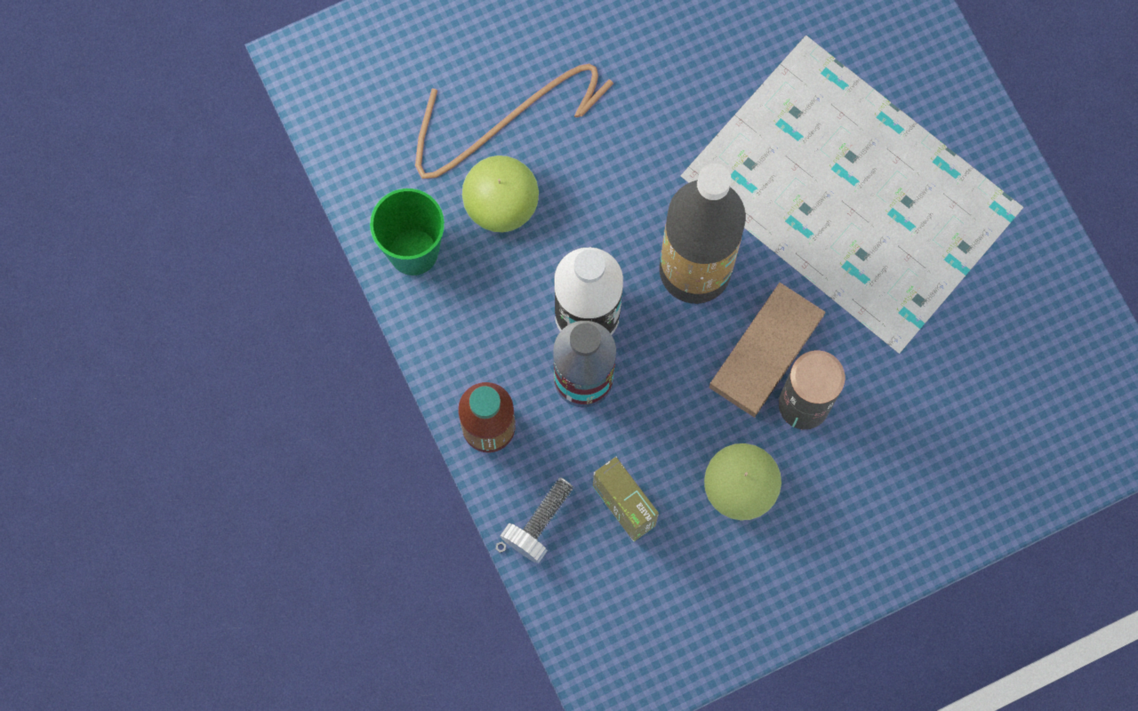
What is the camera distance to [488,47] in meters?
2.39

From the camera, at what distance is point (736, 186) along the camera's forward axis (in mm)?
2353

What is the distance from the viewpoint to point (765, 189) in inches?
92.59

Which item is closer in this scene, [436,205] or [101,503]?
[436,205]

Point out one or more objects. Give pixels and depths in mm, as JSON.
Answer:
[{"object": "bottle", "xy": [701, 236], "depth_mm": 2122}]

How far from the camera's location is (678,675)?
2.23 m

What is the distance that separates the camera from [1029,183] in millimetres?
2355

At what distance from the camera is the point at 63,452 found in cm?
322.3

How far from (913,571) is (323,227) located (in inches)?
52.57

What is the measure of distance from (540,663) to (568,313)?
1062 mm

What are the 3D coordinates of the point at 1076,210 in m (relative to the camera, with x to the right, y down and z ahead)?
(0.757, -0.217, 3.317)

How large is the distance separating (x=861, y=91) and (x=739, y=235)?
324 millimetres

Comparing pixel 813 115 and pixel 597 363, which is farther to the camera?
pixel 813 115

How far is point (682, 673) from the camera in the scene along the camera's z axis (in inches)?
87.84

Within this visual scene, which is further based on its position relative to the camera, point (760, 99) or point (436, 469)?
point (436, 469)

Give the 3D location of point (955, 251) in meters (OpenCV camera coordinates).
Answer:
(0.406, -0.110, 2.337)

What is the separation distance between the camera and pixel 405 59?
2.38 meters

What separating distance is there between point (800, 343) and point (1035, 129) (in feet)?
3.94
